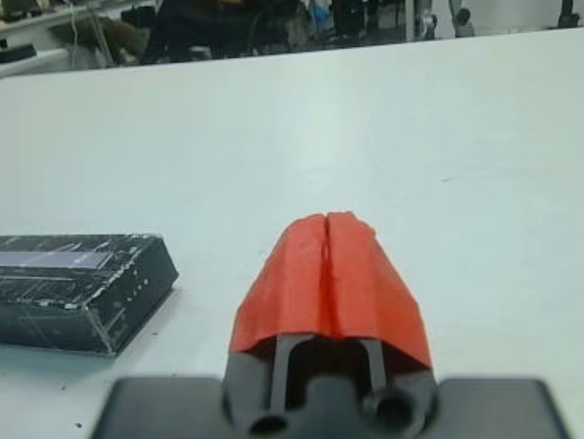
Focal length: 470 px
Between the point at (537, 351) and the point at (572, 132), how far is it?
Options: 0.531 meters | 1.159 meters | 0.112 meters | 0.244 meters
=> 0.244 meters
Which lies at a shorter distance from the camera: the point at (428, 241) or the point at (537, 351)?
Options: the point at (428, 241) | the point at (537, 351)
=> the point at (537, 351)
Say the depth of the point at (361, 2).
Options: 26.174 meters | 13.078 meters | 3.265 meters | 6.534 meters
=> 3.265 meters
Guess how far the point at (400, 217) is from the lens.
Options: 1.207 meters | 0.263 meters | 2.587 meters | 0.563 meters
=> 0.263 meters
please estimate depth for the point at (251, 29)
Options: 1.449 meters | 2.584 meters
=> 2.584 meters
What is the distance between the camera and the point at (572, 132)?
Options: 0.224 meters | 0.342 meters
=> 0.342 meters
